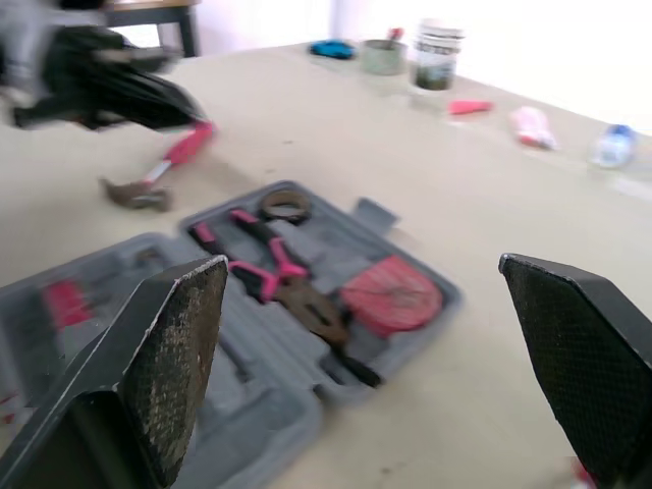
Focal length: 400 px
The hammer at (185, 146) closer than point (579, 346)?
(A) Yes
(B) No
B
